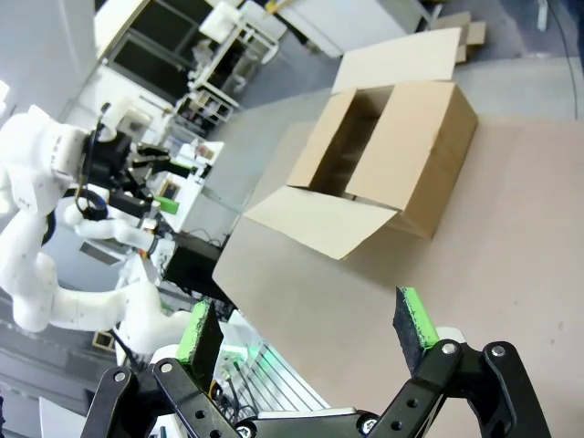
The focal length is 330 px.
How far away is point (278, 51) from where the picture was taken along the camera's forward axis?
4669 millimetres

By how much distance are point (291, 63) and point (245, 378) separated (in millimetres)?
3964

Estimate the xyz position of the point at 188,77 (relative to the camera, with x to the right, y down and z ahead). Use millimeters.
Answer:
(-1995, -2850, 5702)

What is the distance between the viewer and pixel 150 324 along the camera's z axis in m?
0.763

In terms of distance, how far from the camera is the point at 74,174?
40.4 centimetres

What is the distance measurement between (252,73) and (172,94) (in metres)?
1.771

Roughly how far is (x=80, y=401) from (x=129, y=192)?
3.925m

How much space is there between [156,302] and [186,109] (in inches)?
204.83

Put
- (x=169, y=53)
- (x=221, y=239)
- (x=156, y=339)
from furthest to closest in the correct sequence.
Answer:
(x=169, y=53) > (x=221, y=239) > (x=156, y=339)

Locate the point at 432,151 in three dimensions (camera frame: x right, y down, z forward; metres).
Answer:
(0.214, -0.115, 0.469)

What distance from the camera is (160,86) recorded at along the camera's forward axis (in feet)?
18.789

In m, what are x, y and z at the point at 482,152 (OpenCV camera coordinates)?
(0.332, -0.127, 0.504)

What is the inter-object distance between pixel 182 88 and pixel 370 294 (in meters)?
6.516

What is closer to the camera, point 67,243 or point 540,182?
point 540,182

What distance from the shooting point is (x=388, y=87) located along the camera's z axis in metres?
0.608

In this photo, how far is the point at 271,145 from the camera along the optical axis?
3.314 m

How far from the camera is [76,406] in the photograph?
279.4 cm

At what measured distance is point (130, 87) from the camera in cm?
536.5

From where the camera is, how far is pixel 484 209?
1.530 feet

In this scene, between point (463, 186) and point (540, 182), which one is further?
point (463, 186)

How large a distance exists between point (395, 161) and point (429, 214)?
0.101 m

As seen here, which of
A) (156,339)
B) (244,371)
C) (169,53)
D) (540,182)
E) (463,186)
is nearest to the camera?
(540,182)

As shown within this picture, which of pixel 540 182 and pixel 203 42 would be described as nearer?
pixel 540 182
